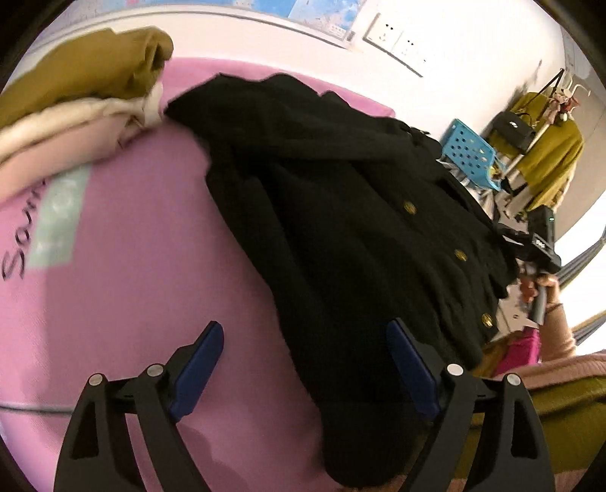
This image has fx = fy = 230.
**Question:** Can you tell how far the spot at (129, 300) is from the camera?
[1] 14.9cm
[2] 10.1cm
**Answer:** [2]

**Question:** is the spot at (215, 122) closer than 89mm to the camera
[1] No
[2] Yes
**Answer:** [1]

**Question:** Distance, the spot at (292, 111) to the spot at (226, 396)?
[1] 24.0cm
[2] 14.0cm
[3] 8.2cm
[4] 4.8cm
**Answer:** [1]

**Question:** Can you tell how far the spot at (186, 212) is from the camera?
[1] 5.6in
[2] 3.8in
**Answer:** [1]

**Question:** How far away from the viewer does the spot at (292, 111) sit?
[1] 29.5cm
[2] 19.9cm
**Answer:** [2]

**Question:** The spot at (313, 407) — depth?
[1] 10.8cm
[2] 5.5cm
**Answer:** [1]

